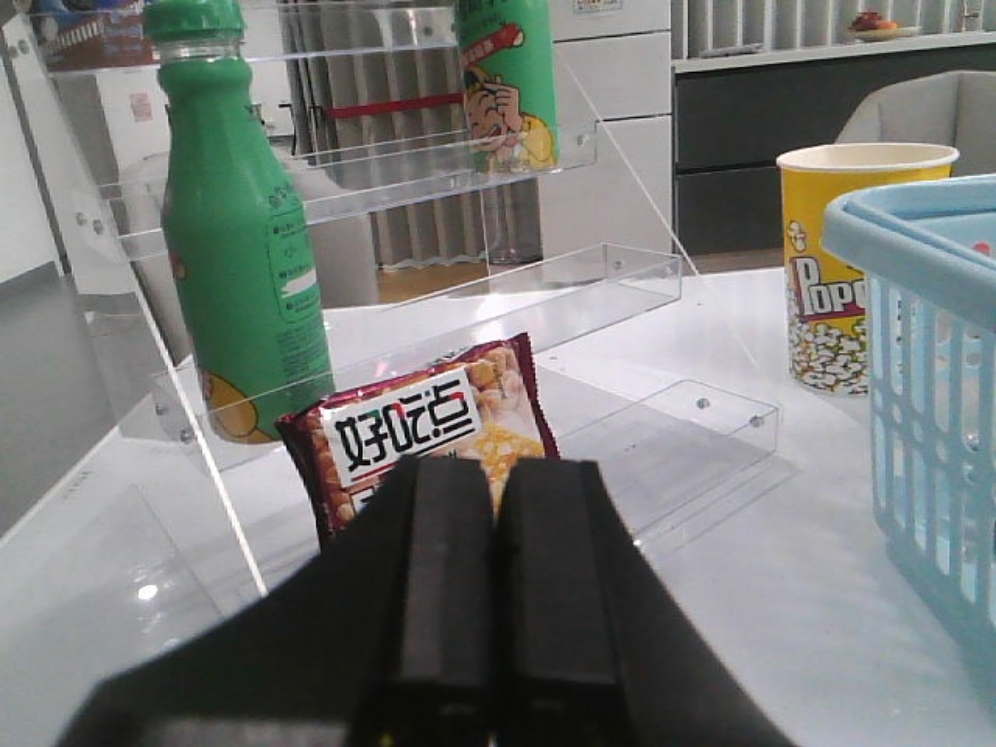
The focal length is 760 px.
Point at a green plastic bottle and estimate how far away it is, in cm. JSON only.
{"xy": [241, 234], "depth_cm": 34.7}
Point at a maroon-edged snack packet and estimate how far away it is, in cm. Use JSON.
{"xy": [424, 436], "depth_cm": 37.1}
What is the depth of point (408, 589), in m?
0.081
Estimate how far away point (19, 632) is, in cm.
41.7
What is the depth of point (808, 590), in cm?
39.2
